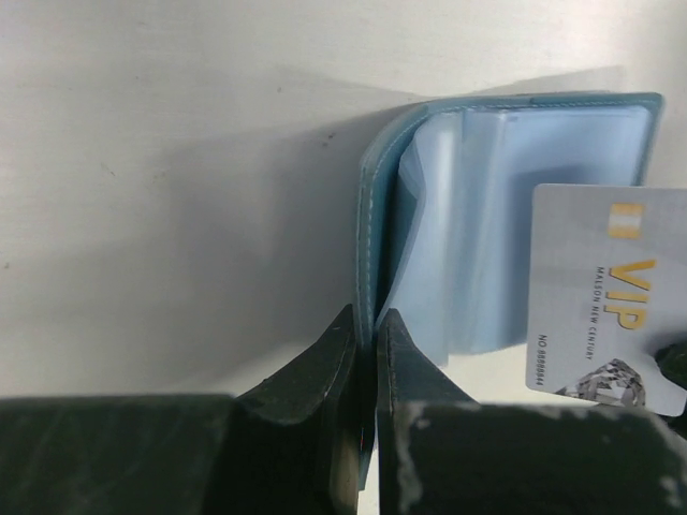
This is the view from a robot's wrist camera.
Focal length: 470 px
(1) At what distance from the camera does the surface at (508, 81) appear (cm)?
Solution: 14.9 cm
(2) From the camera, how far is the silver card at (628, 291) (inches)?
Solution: 5.6 in
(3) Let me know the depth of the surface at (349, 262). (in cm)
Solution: 15.0 cm
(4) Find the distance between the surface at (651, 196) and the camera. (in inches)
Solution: 5.1 in
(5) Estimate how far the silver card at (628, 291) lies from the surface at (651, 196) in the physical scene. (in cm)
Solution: 3.1 cm
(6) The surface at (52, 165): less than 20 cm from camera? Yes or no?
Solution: yes
